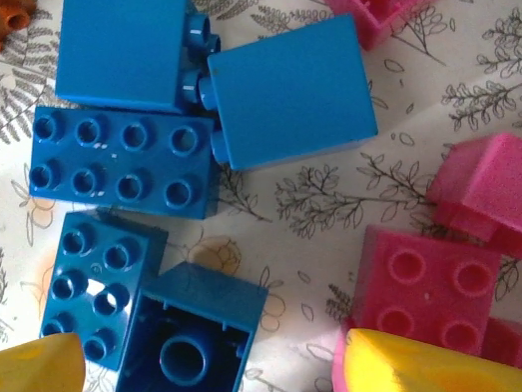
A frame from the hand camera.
tool tip to the overturned blue lego at (187, 358) along axis: 1 centimeter.
Hand cam up/down from the tool axis for the overturned blue lego at (187, 358): Down.
